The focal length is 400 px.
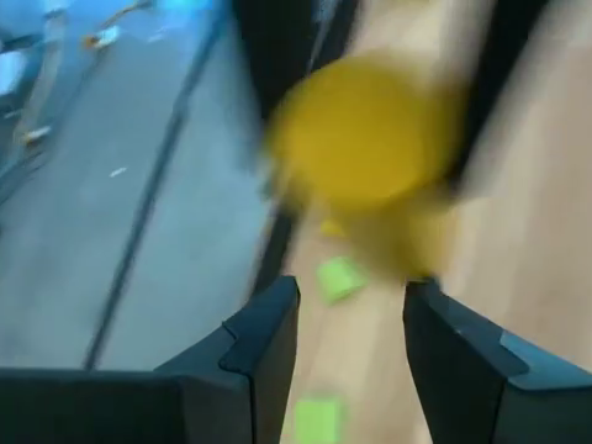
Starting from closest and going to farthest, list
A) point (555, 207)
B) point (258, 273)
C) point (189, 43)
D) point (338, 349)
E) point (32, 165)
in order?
1. point (555, 207)
2. point (338, 349)
3. point (258, 273)
4. point (189, 43)
5. point (32, 165)

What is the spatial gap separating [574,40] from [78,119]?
2.402m

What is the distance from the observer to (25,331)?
1.833 meters

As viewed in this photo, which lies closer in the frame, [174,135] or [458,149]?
[458,149]

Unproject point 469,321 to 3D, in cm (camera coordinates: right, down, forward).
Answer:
(3.3, 1.9, 7.5)

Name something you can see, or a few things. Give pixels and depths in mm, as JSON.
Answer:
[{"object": "block", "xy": [366, 137], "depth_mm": 68}]

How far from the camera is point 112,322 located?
5.237ft

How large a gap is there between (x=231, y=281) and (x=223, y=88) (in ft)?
2.864

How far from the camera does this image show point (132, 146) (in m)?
1.926

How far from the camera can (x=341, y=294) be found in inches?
13.05

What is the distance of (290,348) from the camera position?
89 millimetres

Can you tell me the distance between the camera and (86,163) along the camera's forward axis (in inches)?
80.62

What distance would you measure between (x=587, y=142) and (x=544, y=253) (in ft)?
0.303

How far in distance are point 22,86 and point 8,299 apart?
1.394 meters

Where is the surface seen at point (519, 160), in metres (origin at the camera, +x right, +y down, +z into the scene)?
(0.178, -0.048, 0.308)

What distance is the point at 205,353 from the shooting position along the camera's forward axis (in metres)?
0.065

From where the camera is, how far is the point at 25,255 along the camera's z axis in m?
2.026

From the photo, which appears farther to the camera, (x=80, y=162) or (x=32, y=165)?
(x=32, y=165)
